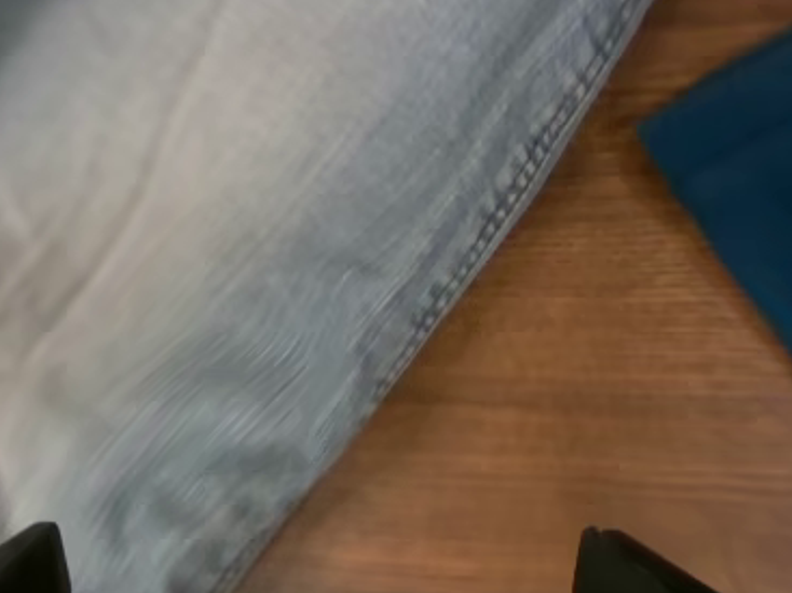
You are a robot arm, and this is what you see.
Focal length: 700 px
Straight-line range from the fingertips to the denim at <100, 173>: 6.6 inches.
